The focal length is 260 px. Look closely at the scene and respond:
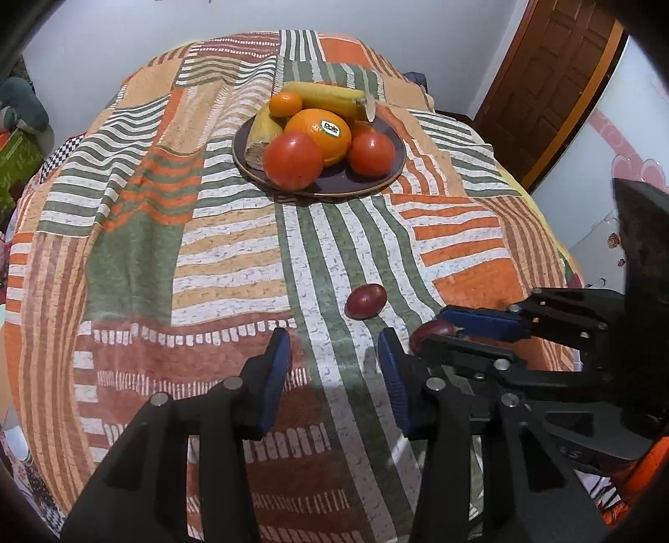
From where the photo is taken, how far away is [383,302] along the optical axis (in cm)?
16.3

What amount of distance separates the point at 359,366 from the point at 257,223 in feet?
0.438

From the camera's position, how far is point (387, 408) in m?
0.128

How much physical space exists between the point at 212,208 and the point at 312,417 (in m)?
0.187

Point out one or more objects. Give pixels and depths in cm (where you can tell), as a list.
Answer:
- striped patchwork cloth [234,267]: 17.6 cm
- wooden door [543,84]
- dark plate [376,183]: 23.5 cm

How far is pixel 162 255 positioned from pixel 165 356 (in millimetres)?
89

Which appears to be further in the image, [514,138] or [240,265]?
[514,138]

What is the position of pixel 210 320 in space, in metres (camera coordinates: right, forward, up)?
(-0.082, 0.151, -0.033)

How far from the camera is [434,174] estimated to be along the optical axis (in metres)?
0.263

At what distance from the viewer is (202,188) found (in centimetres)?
22.1

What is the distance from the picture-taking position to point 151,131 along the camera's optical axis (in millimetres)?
265

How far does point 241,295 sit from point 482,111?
93.42 inches

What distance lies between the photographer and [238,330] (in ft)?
0.491

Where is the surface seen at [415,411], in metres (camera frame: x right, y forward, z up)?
(0.024, 0.067, -0.044)

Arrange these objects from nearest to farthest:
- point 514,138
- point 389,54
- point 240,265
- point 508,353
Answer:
point 508,353
point 240,265
point 389,54
point 514,138

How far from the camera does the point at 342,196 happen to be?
0.219 m

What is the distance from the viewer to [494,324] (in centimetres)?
12.7

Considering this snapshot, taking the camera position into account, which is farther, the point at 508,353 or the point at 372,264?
the point at 372,264
